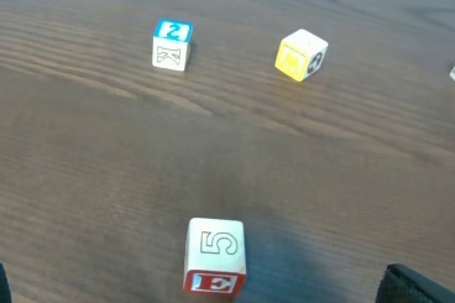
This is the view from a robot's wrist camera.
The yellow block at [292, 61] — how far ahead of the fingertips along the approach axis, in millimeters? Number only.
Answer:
275
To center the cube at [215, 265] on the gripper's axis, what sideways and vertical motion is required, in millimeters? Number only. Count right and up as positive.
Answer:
14, -71
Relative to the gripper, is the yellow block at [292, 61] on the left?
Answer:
no
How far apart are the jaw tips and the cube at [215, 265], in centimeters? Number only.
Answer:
11.0
